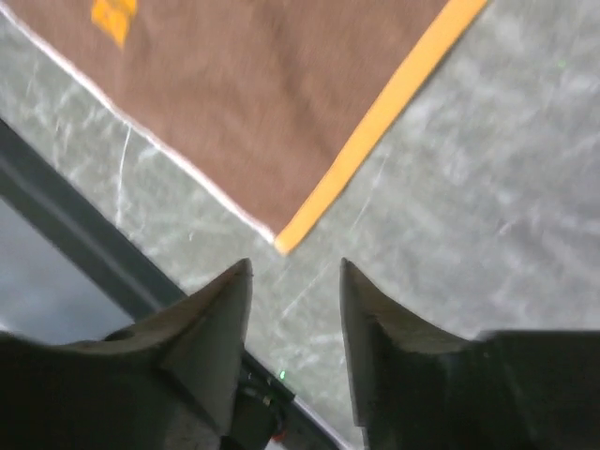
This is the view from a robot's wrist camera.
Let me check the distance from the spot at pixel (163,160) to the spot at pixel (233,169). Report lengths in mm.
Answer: 73
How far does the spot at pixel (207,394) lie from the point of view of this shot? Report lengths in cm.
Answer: 8.3
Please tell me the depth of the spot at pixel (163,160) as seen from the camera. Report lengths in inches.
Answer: 12.5
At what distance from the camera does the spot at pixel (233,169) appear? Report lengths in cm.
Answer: 28.8
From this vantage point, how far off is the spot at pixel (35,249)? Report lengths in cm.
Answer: 48.6
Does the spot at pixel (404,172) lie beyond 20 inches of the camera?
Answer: No
